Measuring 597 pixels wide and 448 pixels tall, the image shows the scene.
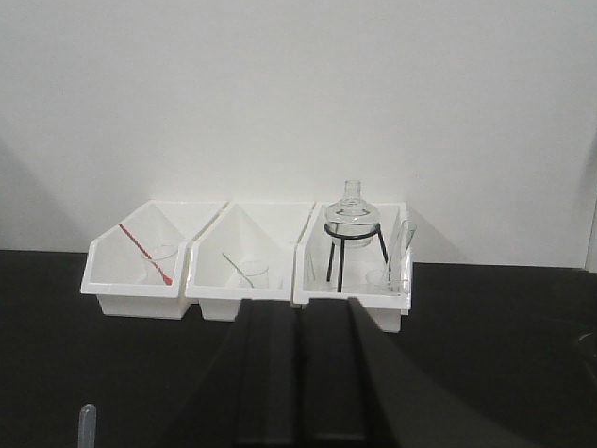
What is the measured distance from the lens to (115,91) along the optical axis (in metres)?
0.785

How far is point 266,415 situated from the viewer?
0.250 ft

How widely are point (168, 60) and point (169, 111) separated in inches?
3.24

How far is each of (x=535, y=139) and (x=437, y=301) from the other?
0.282 meters

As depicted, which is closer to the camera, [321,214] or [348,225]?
[348,225]

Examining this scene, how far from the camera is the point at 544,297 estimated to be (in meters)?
0.683

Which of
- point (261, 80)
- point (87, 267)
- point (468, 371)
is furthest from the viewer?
point (261, 80)

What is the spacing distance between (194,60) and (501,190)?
527mm

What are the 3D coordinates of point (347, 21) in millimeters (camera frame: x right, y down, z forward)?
(72, -298, 677)

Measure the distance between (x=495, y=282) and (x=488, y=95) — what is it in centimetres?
28.5

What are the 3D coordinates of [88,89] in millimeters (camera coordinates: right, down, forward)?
(-358, -230, 792)

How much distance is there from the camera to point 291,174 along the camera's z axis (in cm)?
78.7

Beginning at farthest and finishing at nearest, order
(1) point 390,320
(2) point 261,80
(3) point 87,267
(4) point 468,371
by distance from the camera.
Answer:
(2) point 261,80, (3) point 87,267, (1) point 390,320, (4) point 468,371

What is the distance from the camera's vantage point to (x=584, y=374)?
0.537 m

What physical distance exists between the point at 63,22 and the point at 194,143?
0.929 feet

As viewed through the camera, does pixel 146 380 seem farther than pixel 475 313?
No

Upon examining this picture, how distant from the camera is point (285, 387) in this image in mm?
84

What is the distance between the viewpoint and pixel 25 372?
602 millimetres

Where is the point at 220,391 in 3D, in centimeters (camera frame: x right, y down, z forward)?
(-1.4, 2.9, 8.2)

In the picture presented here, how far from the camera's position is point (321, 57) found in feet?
2.306

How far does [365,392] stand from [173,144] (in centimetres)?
77.4

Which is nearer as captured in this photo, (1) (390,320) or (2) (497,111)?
(1) (390,320)

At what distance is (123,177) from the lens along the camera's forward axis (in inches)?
33.35
